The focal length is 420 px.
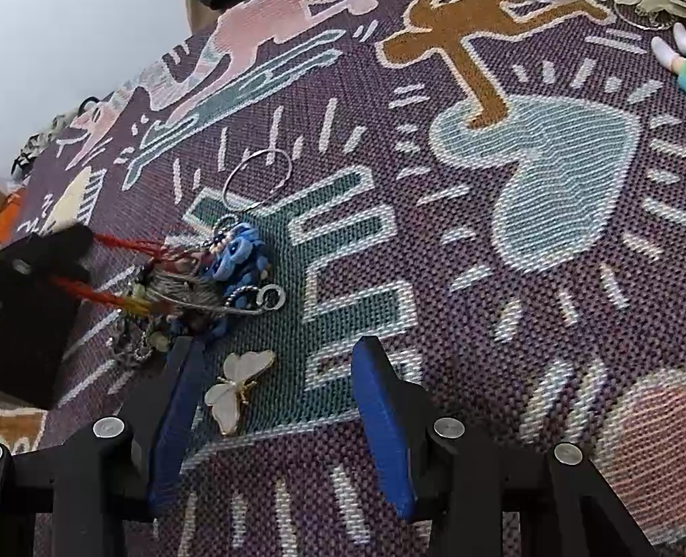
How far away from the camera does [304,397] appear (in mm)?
165

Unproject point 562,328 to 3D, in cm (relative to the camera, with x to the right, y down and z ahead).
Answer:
(8.0, 1.9, 13.6)

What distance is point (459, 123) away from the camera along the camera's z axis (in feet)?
0.67

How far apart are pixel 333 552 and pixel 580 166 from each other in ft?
0.60

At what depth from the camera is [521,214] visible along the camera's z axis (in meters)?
0.17

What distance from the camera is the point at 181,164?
0.988 ft

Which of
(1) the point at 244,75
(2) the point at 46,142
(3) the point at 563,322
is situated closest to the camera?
(3) the point at 563,322

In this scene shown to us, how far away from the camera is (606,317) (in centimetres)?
12.9

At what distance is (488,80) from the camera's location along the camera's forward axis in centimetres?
21.3

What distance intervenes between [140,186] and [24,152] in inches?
74.04

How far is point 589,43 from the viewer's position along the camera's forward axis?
0.19 meters

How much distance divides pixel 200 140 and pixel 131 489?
0.30 m

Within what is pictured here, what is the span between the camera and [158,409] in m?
0.08

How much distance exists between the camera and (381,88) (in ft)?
0.81

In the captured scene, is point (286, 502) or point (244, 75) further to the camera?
point (244, 75)

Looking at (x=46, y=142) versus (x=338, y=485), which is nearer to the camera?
(x=338, y=485)

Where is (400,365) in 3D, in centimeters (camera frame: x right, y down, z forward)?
(2.2, 3.3, 15.6)

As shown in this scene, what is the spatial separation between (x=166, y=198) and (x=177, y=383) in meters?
0.23

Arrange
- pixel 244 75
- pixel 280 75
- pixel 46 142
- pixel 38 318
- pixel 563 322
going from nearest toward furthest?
pixel 563 322
pixel 38 318
pixel 280 75
pixel 244 75
pixel 46 142

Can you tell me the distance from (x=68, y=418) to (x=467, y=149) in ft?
0.91

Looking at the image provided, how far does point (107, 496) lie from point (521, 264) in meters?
0.15

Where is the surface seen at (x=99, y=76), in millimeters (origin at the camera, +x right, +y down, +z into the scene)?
(-1069, -905, 1484)

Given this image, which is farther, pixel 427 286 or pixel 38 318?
pixel 38 318
